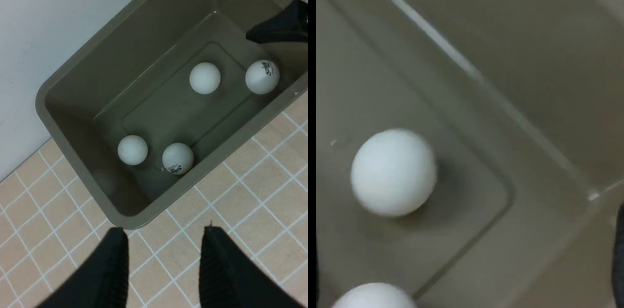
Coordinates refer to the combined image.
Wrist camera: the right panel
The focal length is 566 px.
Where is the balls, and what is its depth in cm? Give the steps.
Position in the image: (393, 172)
Endpoints: (361, 205), (426, 140)
Apparent size = √((426 − 361)² + (205 − 140)²) = 92 px
Physical size ≈ 4.3 cm
Depth = focal length × physical size / apparent size = 566 × 4.3 / 92 = 26.5 cm
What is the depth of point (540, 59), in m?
0.296
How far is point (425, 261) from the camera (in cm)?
27.8
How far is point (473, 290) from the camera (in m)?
0.275
